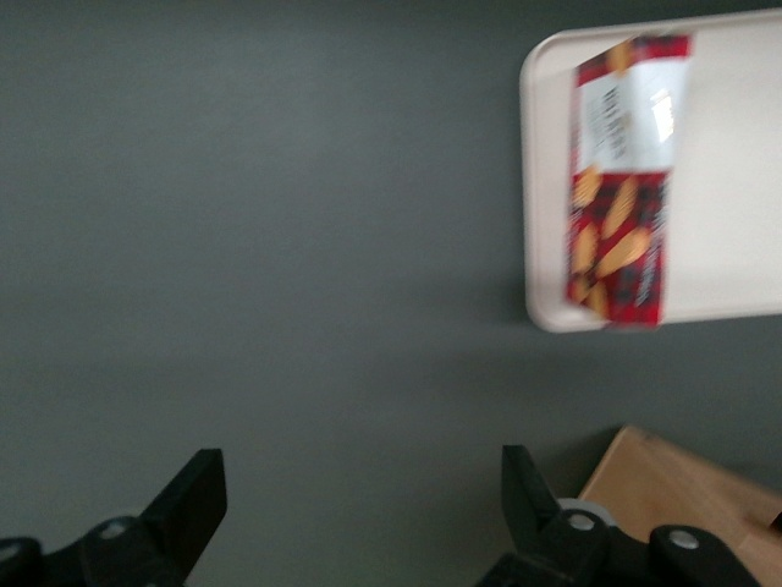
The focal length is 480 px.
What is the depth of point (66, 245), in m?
0.457
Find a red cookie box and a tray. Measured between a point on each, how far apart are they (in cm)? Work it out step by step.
Red cookie box: pixel (622, 184), depth ≈ 36.5 cm
Tray: pixel (733, 184), depth ≈ 43.6 cm
Difference across the image ≈ 13.9 cm
Depth difference = 43.6 − 36.5 = 7.1 cm
Total distance = √(difference across the image² + depth difference²) = √(13.9² + 7.1²) = 15.6 cm
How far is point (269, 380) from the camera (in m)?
0.489
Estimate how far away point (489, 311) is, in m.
0.470
